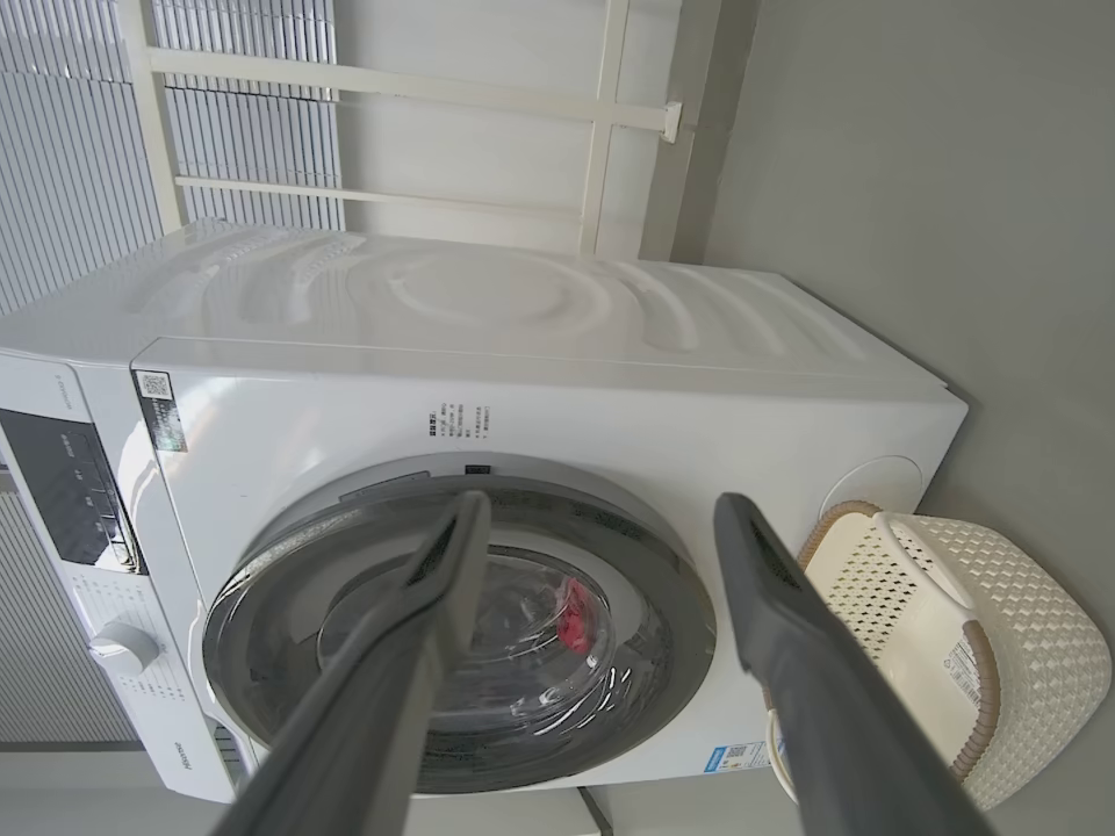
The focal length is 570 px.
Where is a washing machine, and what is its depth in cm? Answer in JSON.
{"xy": [251, 398], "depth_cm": 42.1}
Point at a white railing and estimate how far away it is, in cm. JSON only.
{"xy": [602, 112], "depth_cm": 119.0}
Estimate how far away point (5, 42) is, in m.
1.028
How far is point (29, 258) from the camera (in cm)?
122.9
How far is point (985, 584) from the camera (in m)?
0.424
